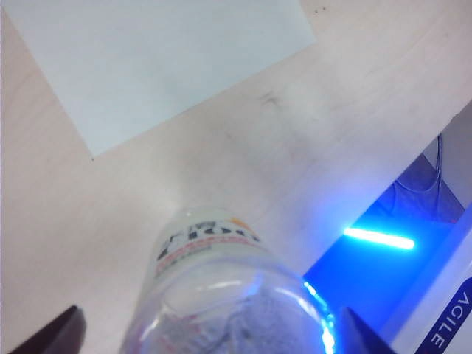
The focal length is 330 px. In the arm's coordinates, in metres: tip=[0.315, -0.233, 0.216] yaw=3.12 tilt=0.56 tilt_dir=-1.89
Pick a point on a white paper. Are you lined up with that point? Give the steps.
White paper: pixel (125, 64)
Going straight down, the gripper lands at: (189, 227)
Error right in the picture ≈ -0.053 m
Error up in the picture ≈ 0.127 m
Picture right, in the arm's axes = (cos(yaw), sin(yaw)) = (cos(3.12), sin(3.12)) = (-1.000, 0.022)
Picture up, in the arm's axes = (-sin(yaw), cos(yaw)) = (-0.022, -1.000)
Move = error right · picture right + error up · picture up = -0.053 · (-1.000, 0.022) + 0.127 · (-0.022, -1.000) = (0.050, -0.128) m
Target = tip + move = (0.315, -0.233) + (0.050, -0.128) = (0.365, -0.361) m
Length of the move = √(0.050² + (-0.128)²) = 0.137 m
Lined up (within 0.02 m)? 0.137 ≥ 0.02, so no
